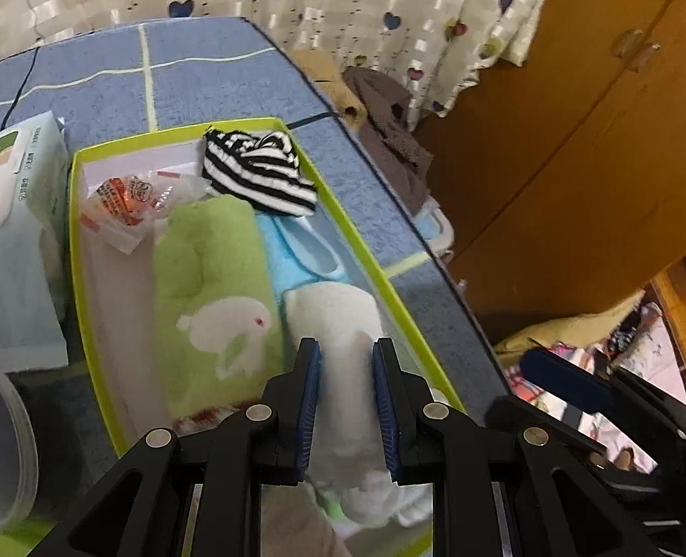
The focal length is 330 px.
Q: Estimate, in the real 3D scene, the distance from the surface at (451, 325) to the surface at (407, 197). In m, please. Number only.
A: 0.558
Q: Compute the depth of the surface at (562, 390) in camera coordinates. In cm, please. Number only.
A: 13.4
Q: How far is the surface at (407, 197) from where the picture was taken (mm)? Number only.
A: 726
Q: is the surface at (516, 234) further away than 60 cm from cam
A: yes
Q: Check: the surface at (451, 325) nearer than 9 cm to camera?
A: no
